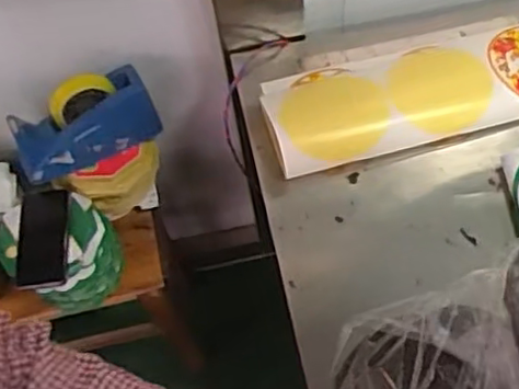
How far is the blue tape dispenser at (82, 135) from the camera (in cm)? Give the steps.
Edge pixels: (18, 156), (151, 99)
Physical size ≈ 22.0 cm
Size in the image = √((151 − 18)² + (156 − 99)²) = 145 px
Focal length ≈ 710 px
Distance from the camera = focal length × physical size / size in the image = 710 × 22.0 / 145 = 107.7 cm
